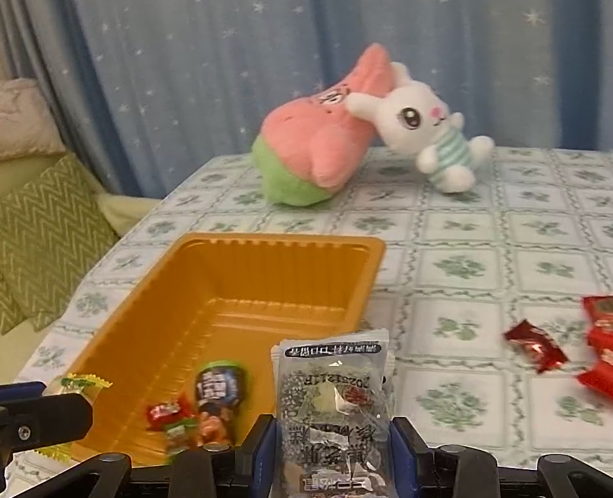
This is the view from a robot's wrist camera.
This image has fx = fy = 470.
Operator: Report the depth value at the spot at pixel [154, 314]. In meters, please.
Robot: It's roughly 0.417 meters from the lens.
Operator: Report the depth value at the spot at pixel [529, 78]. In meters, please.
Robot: It's roughly 0.666 meters from the lens.
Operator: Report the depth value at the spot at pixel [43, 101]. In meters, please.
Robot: It's roughly 1.276 meters from the lens.
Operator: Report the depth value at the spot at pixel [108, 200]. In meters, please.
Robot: It's roughly 1.306 meters from the lens.
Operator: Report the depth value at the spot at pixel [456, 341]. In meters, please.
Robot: It's roughly 0.377 meters from the lens.
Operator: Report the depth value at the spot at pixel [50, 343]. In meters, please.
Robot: It's roughly 0.466 meters from the lens.
